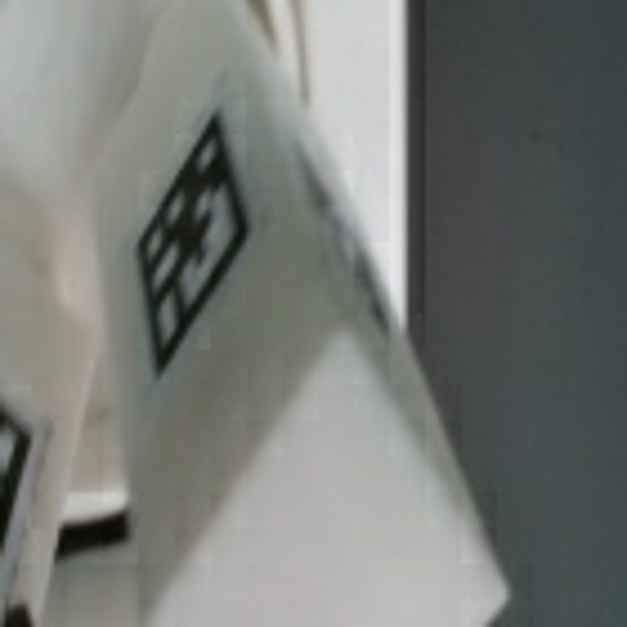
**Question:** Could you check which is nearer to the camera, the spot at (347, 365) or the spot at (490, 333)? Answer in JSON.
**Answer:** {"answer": "spot at (347, 365)"}

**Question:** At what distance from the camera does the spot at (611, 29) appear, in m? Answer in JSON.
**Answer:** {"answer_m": 0.187}

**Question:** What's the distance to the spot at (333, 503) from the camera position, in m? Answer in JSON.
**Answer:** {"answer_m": 0.089}

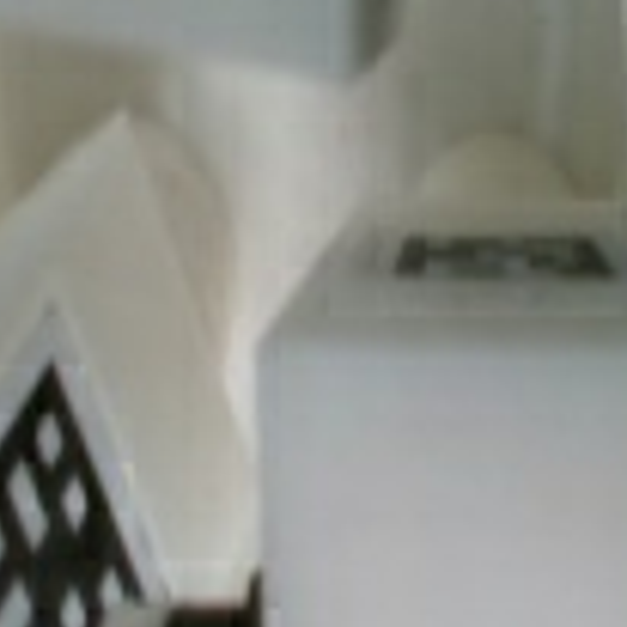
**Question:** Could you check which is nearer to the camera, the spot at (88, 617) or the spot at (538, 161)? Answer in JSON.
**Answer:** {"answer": "spot at (88, 617)"}

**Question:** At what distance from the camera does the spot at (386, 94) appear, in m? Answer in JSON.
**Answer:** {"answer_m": 0.150}

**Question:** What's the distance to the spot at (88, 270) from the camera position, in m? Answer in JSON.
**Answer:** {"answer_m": 0.118}

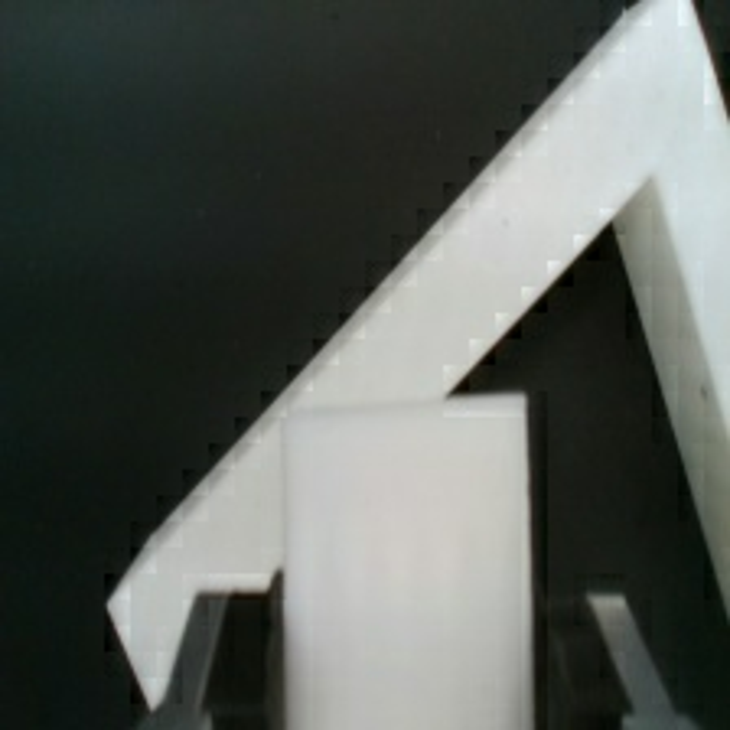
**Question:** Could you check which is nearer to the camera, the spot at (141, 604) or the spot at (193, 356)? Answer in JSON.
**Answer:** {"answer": "spot at (141, 604)"}

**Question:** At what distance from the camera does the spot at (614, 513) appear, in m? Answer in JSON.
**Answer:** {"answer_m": 0.169}

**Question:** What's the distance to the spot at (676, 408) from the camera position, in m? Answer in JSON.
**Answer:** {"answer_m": 0.161}

